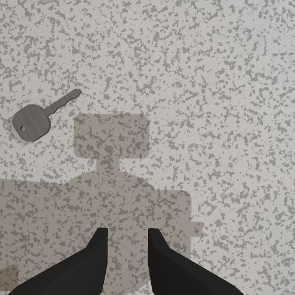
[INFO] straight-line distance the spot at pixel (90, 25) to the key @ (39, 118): 3 in.
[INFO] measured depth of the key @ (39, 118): 7 in.
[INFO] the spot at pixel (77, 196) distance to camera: 7 in.
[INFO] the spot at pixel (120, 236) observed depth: 7 in.
